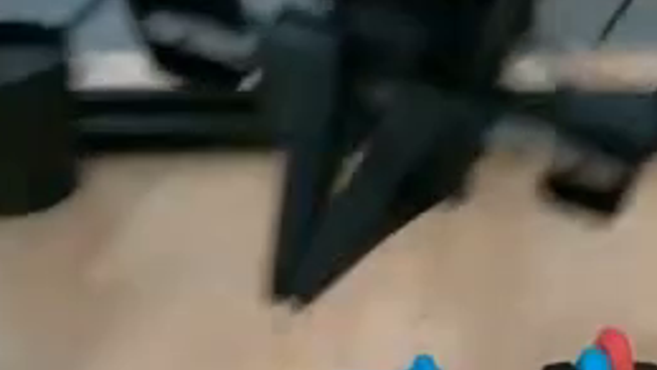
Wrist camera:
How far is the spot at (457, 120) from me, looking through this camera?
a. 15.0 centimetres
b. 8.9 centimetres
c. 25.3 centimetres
c. 25.3 centimetres
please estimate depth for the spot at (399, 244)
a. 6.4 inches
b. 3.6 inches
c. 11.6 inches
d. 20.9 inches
d. 20.9 inches
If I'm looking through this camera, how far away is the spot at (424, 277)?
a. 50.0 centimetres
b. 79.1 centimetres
a. 50.0 centimetres
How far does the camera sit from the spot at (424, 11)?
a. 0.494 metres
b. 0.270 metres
b. 0.270 metres
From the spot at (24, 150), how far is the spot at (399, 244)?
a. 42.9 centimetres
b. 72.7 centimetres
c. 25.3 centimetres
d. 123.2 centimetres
c. 25.3 centimetres
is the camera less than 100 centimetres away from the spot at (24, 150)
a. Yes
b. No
a. Yes
